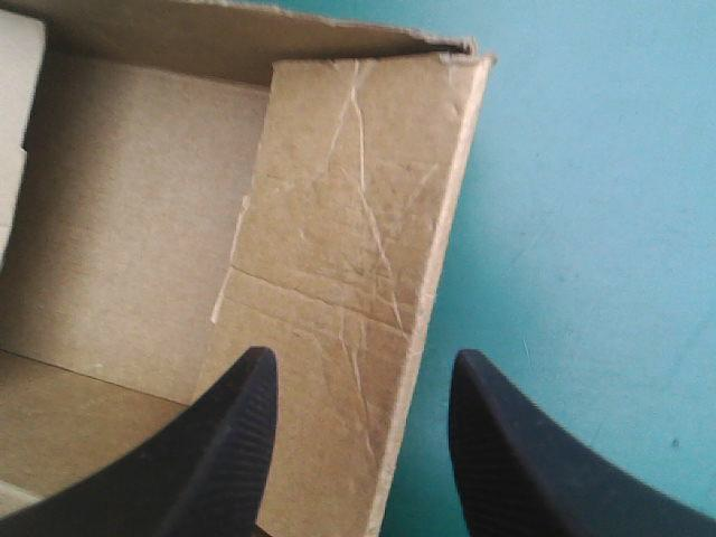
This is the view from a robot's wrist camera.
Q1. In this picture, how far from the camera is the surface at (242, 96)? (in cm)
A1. 29.3

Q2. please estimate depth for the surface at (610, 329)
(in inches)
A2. 10.4

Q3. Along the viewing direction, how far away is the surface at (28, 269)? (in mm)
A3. 310

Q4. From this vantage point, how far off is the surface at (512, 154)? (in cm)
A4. 27.9

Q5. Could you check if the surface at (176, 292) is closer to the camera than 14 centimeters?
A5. No

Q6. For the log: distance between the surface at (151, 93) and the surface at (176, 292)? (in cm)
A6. 10.8

